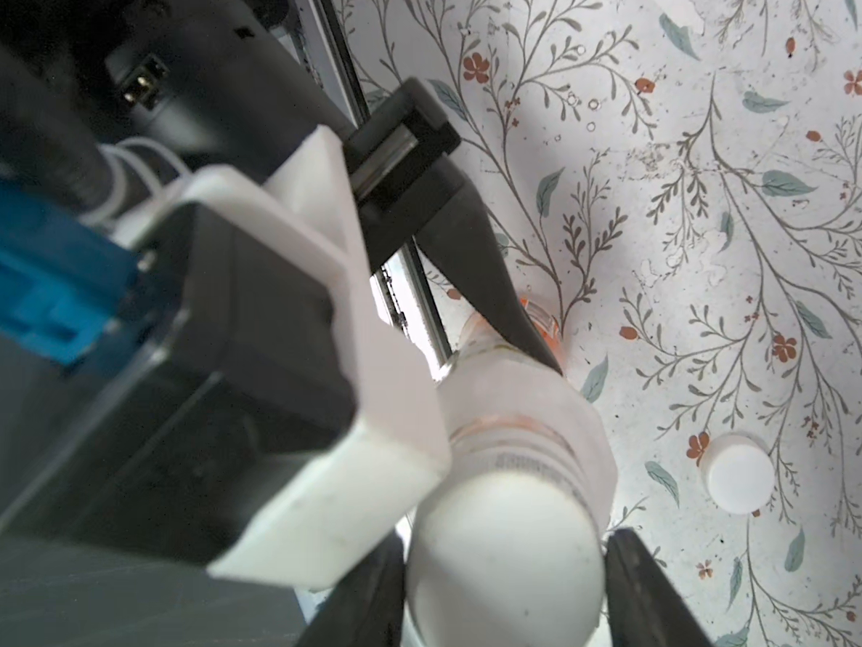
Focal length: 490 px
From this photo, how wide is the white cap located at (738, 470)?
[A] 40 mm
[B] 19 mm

[A]

